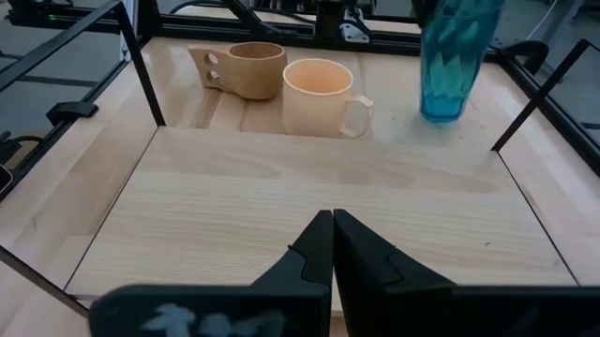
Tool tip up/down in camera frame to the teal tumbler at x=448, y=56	Up
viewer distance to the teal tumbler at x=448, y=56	15 in
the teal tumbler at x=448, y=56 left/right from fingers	Right 7 in
